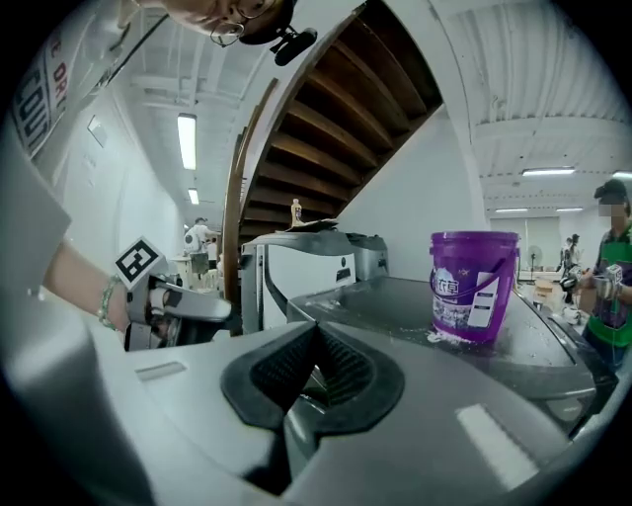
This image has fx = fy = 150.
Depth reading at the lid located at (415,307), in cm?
about 31.4 cm
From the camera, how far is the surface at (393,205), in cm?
about 143.3 cm
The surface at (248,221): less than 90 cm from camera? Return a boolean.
false
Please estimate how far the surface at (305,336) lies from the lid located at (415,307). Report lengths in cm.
about 34.0 cm
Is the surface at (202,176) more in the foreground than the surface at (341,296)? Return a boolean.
false
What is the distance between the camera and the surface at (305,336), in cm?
about 9.4 cm
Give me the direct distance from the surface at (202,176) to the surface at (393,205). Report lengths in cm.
about 349.8 cm
